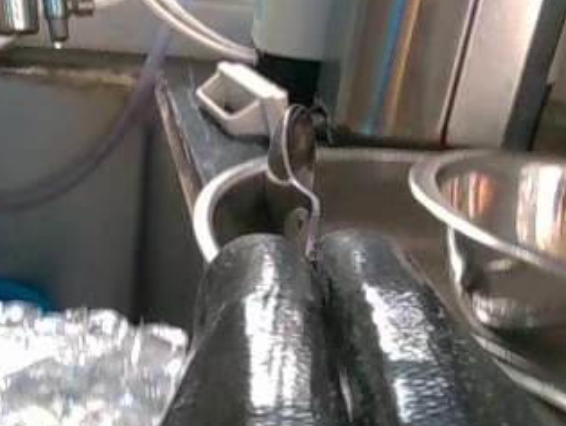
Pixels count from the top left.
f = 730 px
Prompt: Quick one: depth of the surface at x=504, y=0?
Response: Roughly 0.355 m.

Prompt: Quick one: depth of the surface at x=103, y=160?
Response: Roughly 0.527 m.

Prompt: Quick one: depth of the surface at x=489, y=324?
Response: Roughly 0.189 m.

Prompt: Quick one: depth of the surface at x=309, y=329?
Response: Roughly 0.070 m.

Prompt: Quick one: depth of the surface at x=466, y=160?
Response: Roughly 0.231 m.

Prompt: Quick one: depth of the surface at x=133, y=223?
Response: Roughly 0.547 m.

